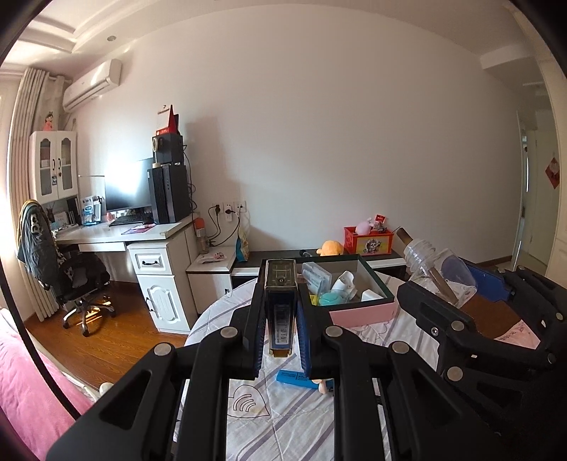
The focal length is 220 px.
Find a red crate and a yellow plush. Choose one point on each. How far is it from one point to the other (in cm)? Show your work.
Red crate: at (372, 244), depth ≈ 141.7 cm
Yellow plush: at (331, 247), depth ≈ 135.8 cm
Offset across the image ≈ 31.8 cm
Depth offset = 141.7 - 135.8 = 5.9 cm
Straight-line distance = √(offset across the image² + depth offset²) = √(31.8² + 5.9²) = 32.3 cm
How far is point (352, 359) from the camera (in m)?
0.061
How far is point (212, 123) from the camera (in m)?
1.399
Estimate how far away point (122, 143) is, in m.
1.410
